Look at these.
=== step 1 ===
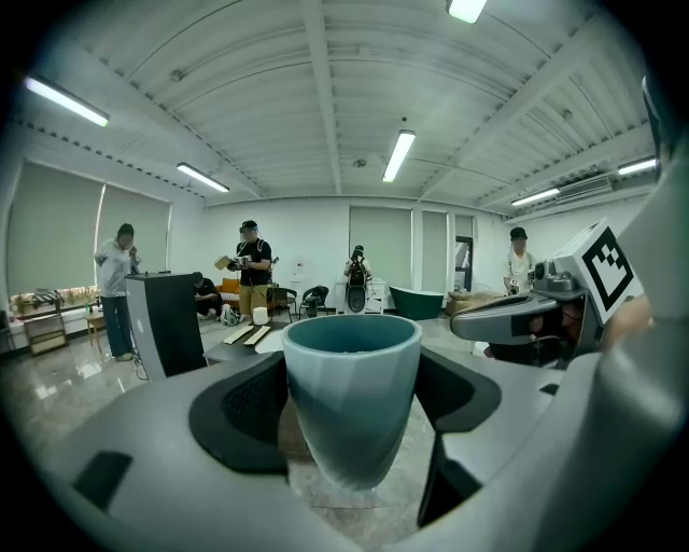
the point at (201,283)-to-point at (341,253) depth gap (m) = 1.29
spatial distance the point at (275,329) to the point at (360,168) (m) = 2.90
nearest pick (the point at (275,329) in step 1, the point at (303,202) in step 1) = point at (275,329) in step 1
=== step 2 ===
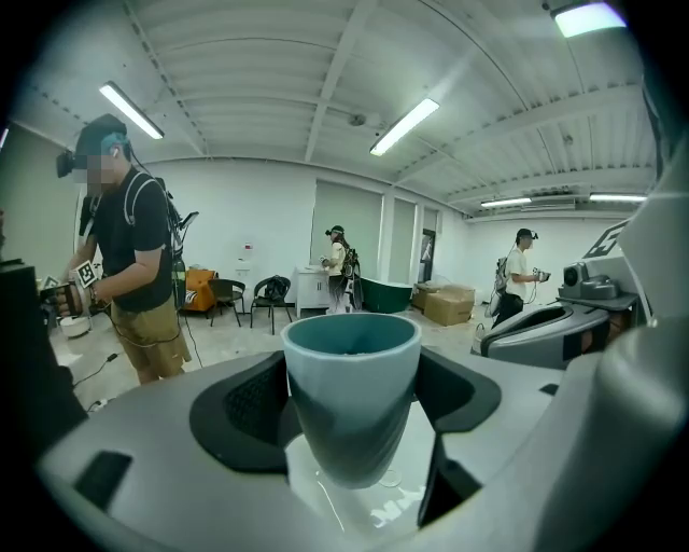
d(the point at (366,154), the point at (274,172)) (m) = 1.64
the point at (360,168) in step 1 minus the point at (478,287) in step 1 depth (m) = -0.94
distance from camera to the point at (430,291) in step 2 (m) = 3.06
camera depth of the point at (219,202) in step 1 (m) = 3.31
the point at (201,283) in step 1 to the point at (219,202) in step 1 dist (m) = 2.31
